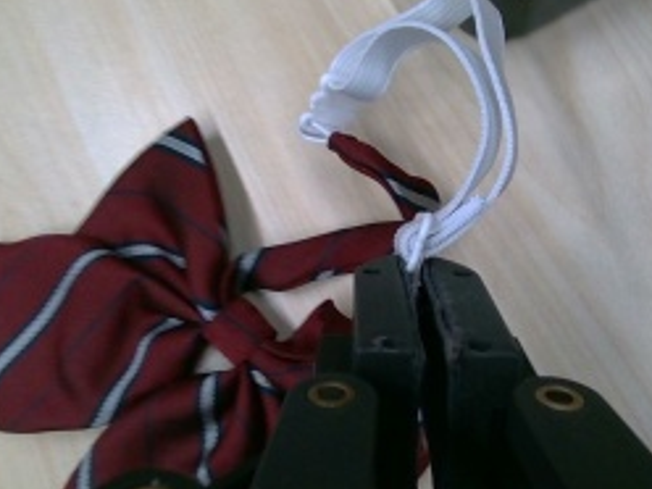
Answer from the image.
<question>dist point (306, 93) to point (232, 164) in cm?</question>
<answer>3 centimetres</answer>
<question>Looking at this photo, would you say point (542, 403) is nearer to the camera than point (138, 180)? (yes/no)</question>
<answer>Yes</answer>
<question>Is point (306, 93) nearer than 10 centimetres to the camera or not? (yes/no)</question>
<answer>No</answer>
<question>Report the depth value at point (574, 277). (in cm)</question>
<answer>16 centimetres</answer>
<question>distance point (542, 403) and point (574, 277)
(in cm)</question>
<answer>10 centimetres</answer>
